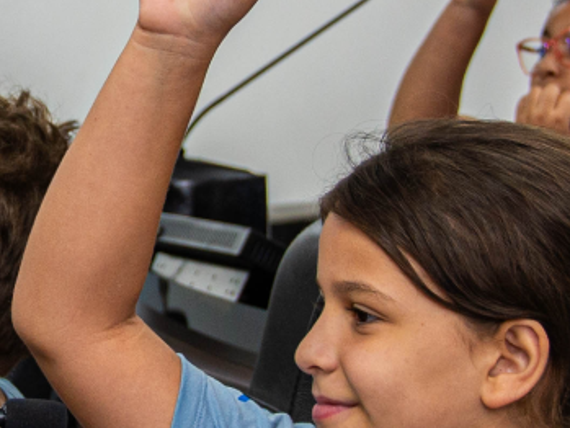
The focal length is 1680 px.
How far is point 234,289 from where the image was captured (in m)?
2.85

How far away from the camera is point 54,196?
1176mm

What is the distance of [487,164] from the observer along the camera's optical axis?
1150 mm

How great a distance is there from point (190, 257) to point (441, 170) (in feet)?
6.07

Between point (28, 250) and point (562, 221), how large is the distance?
367mm

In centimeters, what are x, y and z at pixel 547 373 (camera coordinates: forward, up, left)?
(116, -11, -17)

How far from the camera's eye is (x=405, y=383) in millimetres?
1113

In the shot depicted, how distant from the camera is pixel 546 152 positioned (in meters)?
1.16

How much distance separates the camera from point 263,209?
3454mm

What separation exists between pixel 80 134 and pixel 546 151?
0.31 m

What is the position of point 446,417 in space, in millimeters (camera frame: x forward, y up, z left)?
(1123, -133, -103)

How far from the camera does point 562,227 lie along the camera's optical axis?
113 centimetres

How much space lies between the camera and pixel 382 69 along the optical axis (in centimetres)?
490

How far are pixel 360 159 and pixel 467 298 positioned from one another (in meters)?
0.21

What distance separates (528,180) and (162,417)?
0.99 ft

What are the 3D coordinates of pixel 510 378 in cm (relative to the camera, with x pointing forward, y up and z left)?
(113, -11, -14)

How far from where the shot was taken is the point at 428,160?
45.6 inches

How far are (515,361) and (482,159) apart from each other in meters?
0.14
